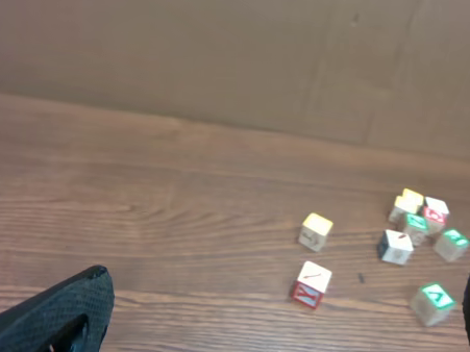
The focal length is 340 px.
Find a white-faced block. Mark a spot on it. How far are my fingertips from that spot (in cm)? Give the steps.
Where the fingertips would meet: pixel (280, 285), depth: about 9.5 cm
White-faced block: pixel (431, 304), depth: about 35.5 cm
Ahead = object depth - fingertip depth = 35.5 - 9.5 = 26.0 cm
Right of the fingertips: about 15.7 cm
Down from the fingertips: about 11.3 cm
Distance = sqrt(ahead^2 + right^2 + down^2) = sqrt(26.0^2 + 15.7^2 + 11.3^2) = 32.4 cm
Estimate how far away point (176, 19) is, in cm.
52.5
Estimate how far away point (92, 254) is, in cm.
34.2
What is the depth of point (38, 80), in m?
0.549
